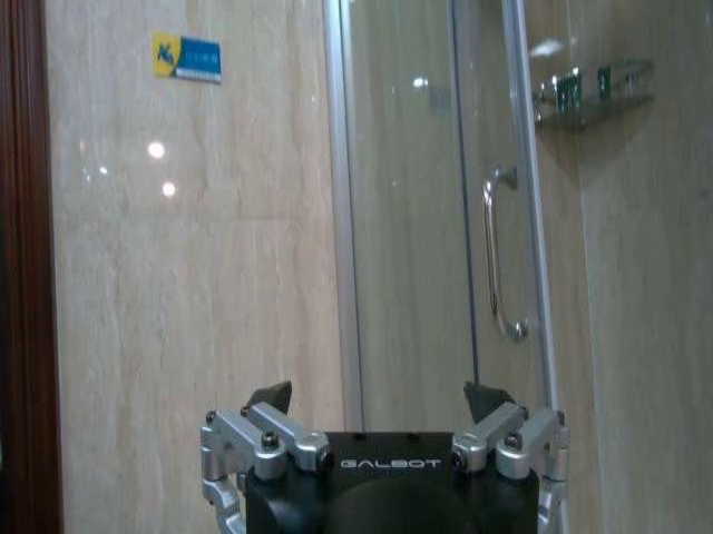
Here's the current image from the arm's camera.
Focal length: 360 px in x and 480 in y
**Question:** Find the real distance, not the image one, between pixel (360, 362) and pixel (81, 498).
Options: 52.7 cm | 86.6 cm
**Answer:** 52.7 cm

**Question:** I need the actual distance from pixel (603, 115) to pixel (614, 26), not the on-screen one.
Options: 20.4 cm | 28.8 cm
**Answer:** 20.4 cm

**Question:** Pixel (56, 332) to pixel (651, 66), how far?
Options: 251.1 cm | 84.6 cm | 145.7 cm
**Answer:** 145.7 cm

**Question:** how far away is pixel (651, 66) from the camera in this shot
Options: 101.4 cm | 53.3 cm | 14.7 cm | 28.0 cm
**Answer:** 101.4 cm

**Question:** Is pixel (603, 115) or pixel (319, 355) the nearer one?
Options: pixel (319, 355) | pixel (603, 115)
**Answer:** pixel (319, 355)

